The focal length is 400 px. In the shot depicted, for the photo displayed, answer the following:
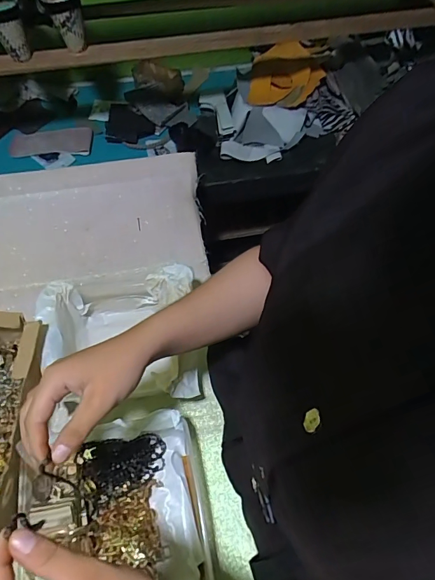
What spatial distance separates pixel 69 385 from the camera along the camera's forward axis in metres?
0.321

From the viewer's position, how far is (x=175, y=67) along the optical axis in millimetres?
1016

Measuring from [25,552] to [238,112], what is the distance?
2.940ft

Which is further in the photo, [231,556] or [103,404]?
[231,556]

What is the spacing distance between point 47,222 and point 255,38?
507 millimetres

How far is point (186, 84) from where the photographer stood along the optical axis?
3.411ft

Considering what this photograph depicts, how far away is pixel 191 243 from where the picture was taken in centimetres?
68.9

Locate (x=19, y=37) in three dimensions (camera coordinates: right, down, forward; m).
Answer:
(-0.326, -0.414, 0.663)

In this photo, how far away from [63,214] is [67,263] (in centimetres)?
9.5

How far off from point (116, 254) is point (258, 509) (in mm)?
439

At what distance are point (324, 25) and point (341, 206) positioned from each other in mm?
652

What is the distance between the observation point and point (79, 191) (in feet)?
2.349

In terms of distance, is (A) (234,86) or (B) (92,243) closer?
(B) (92,243)

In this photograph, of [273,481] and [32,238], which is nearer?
[273,481]

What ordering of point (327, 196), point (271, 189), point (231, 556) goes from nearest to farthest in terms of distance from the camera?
1. point (327, 196)
2. point (231, 556)
3. point (271, 189)

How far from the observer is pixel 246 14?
834 millimetres

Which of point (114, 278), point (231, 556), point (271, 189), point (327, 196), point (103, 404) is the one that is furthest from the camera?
point (271, 189)

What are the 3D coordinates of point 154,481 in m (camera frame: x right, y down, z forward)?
(-0.079, 0.238, 0.501)

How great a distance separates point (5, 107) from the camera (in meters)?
1.007

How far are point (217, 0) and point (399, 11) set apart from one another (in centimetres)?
35.3

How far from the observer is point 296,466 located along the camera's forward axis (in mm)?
251

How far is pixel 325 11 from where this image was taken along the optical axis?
887 millimetres

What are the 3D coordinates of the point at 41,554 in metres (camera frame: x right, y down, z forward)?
(-0.101, 0.152, 0.233)
